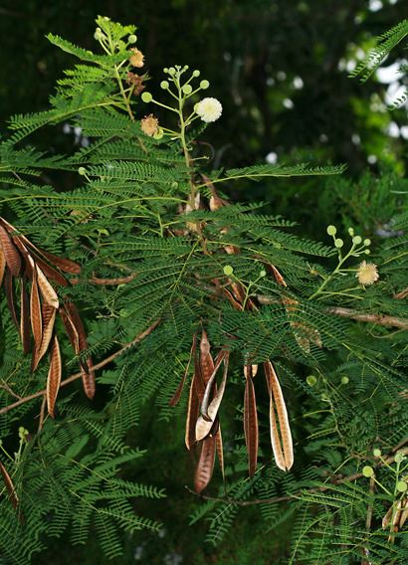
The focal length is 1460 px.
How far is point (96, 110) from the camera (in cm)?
162.9
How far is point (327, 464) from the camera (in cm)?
192.7
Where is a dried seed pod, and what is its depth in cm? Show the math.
Position in the image: (250, 421)
Edge pixels: (248, 365), (252, 474)
Span in pixels = √((252 - 248)² + (474 - 365)²) = 109 px
Physical span ≈ 12.0 cm
Depth = focal length × physical span / span in pixels = 1460 × 12.0 / 109 = 160.7 cm
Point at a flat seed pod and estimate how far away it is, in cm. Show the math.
Position in the image: (283, 421)
Edge pixels: (269, 361), (286, 470)
Span in pixels = √((286 - 269)² + (470 - 361)²) = 110 px
Physical span ≈ 12.0 cm
Depth = focal length × physical span / span in pixels = 1460 × 12.0 / 110 = 159.3 cm
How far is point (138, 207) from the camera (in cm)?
163.7
